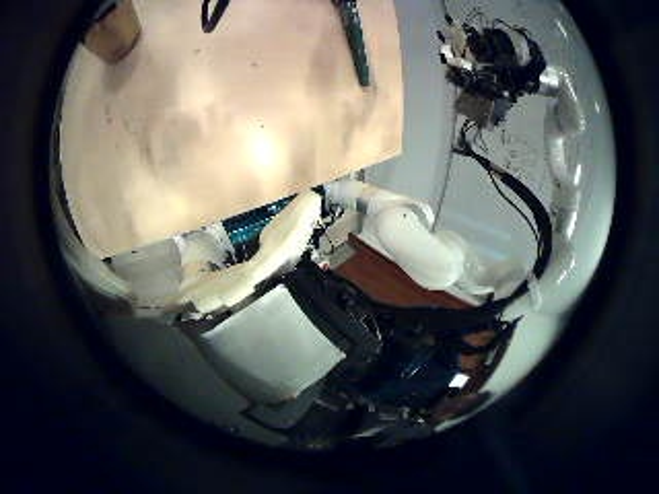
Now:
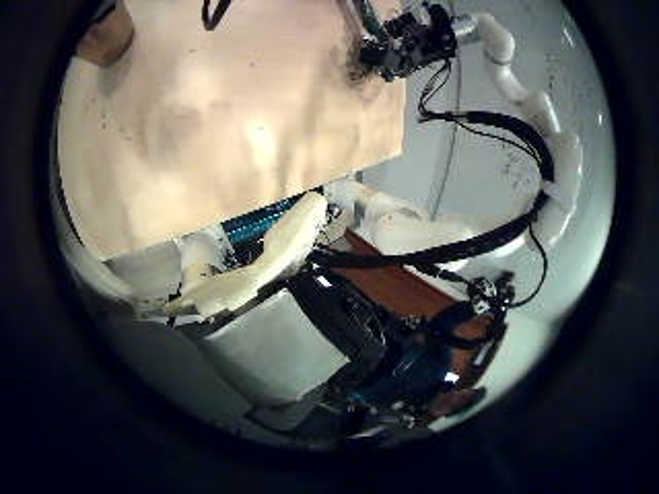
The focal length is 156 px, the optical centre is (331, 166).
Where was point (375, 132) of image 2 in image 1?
[375, 132]
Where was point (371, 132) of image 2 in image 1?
[370, 132]
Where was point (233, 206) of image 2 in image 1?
[234, 206]
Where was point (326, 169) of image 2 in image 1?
[325, 169]
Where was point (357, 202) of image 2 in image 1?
[359, 201]
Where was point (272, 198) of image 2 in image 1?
[273, 197]
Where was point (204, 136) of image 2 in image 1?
[206, 135]
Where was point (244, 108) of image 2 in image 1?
[245, 107]
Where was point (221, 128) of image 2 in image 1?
[223, 127]
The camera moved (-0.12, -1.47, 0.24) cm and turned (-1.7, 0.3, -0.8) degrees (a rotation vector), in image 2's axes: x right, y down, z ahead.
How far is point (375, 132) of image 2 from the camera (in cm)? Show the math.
Match in image 1: (375, 132)
Lens distortion: small
With the camera's turn undone = (375, 132) rotated by (1.7, -0.3, 0.8) degrees = (375, 128)
Disparity in y = 128 − 132 = -4 px, too small to triangulate
Depth ≈ 53.7 cm
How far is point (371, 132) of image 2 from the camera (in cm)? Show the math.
Match in image 1: (370, 132)
Lens distortion: small
With the camera's turn undone = (370, 132) rotated by (1.7, -0.3, 0.8) degrees = (370, 128)
Disparity in y = 128 − 132 = -4 px, too small to triangulate
Depth ≈ 52.2 cm
